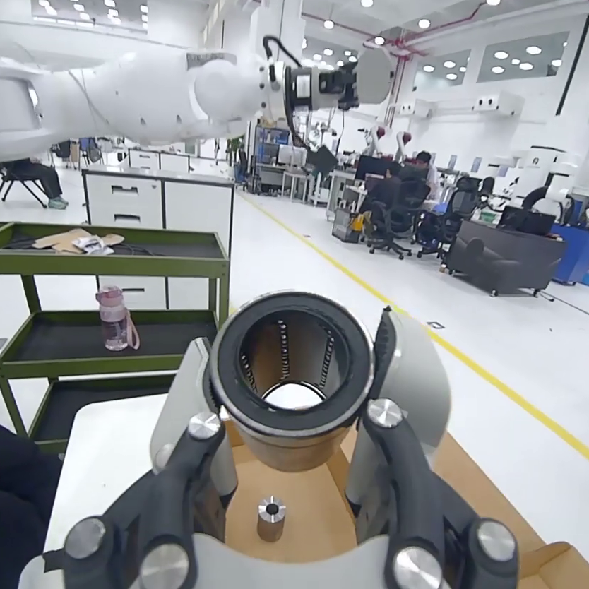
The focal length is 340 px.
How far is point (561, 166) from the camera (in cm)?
291.3
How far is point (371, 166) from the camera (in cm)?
419.5
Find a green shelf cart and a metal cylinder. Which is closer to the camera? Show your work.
Green shelf cart: pixel (55, 344), depth ≈ 109.1 cm
Metal cylinder: pixel (272, 512), depth ≈ 45.8 cm
Comparison: 45.8 < 109.1
Closer to the camera: metal cylinder
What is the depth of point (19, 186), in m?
4.096
